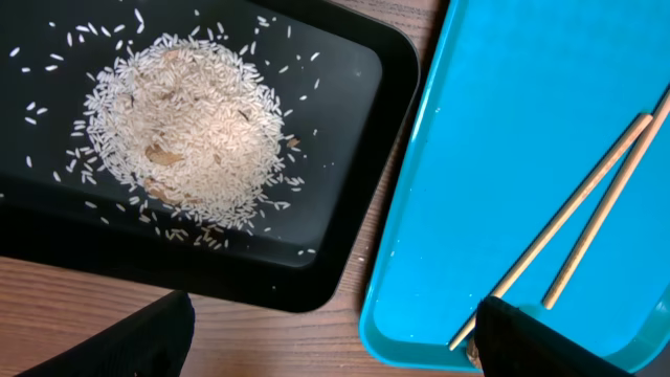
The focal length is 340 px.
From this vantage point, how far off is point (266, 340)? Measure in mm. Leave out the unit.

287

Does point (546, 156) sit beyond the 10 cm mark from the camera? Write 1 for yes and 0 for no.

1

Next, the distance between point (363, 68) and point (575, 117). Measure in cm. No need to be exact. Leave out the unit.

16

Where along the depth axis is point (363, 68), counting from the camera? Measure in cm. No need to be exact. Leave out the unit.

22

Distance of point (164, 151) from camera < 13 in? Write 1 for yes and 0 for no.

1

